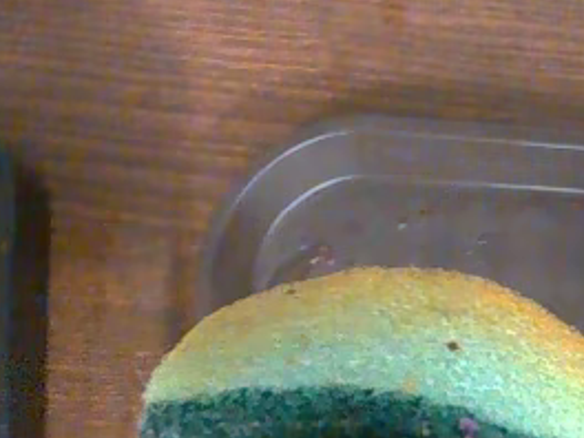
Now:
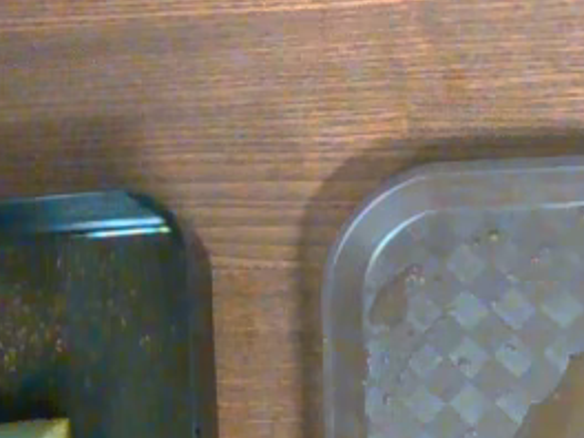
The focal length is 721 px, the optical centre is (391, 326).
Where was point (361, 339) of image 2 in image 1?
hidden
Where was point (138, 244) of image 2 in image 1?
out of view
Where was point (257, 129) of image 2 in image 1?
[129, 36]
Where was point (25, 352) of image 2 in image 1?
out of view
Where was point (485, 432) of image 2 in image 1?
out of view
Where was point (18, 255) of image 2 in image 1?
out of view
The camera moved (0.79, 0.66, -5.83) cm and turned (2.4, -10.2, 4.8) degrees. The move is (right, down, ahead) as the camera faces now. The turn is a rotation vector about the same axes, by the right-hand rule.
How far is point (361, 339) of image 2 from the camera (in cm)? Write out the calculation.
Match in image 1: hidden, so can't triangulate
Depth ≈ 28.2 cm
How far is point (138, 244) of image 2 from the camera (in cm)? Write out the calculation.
Match in image 1: out of view, so can't triangulate
Depth ≈ 29.2 cm
